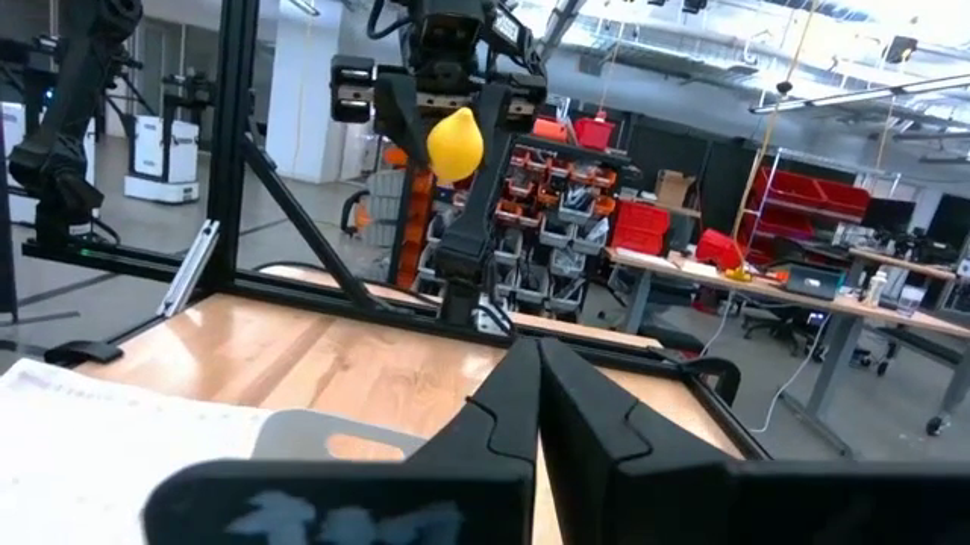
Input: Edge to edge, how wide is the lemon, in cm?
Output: 4.2
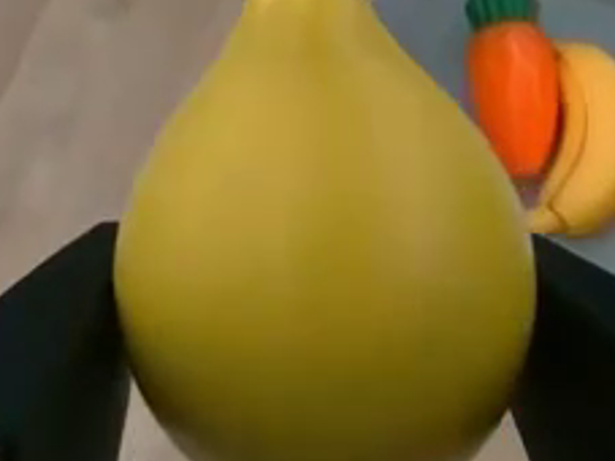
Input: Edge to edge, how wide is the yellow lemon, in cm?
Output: 4.1
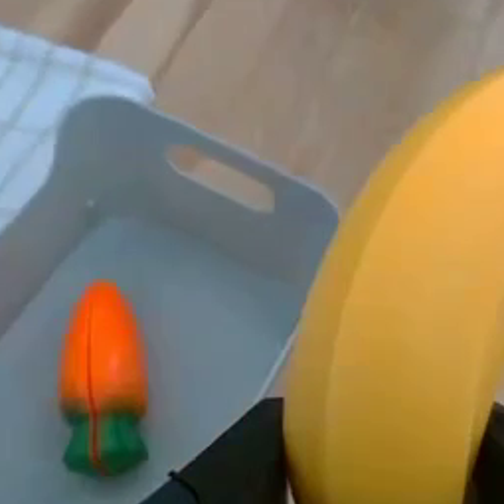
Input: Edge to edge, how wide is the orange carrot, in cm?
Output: 3.5
